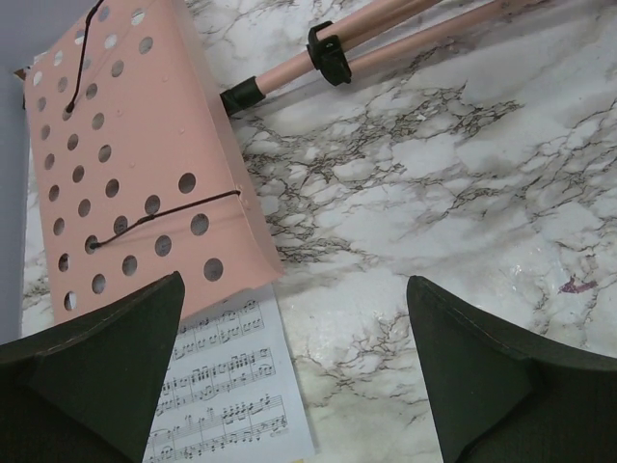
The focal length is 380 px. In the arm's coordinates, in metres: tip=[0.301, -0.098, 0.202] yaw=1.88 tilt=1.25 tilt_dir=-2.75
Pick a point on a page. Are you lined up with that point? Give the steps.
Page: pixel (229, 407)
Where the gripper would land, going straight down: (352, 335)
Error right in the image ≈ -0.107 m
Error up in the image ≈ -0.059 m
Image right, in the arm's axes = (cos(yaw), sin(yaw)) = (cos(1.88), sin(1.88)) = (-0.304, 0.953)
Image up, in the arm's axes = (-sin(yaw), cos(yaw)) = (-0.953, -0.304)
Move = error right × image right + error up × image up = -0.107 × (-0.304, 0.953) + (-0.059) × (-0.953, -0.304) = (0.089, -0.084) m
New position = tip + move = (0.301, -0.098) + (0.089, -0.084) = (0.390, -0.182) m
Length of the move = √(0.089² + (-0.084)²) = 0.122 m
Lined up (within 0.02 m)? 0.122 ≥ 0.02, so no
